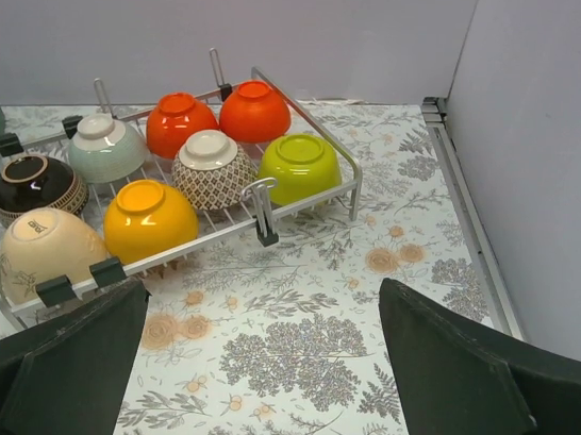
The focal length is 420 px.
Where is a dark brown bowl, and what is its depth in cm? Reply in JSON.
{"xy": [34, 182], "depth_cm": 48.3}
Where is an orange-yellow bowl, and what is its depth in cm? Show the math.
Position in the image: (150, 219)
Edges: (104, 233), (187, 202)
Span in pixels = √((187 - 104)² + (233 - 202)²) = 89 px
Physical span ≈ 9.6 cm
Distance from the camera = focal length · physical span / span in pixels = 420 · 9.6 / 89 = 45.3 cm
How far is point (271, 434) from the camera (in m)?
0.388
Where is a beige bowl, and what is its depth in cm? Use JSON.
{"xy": [48, 244], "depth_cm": 41.3}
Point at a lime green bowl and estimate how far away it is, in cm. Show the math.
Position in the image: (301, 161)
Edges: (262, 178), (335, 152)
Span in pixels = √((335 - 262)² + (178 - 152)²) = 77 px
Physical span ≈ 9.5 cm
Distance from the camera = focal length · physical span / span in pixels = 420 · 9.5 / 77 = 51.8 cm
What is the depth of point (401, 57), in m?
0.722
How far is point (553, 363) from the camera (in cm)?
7.5
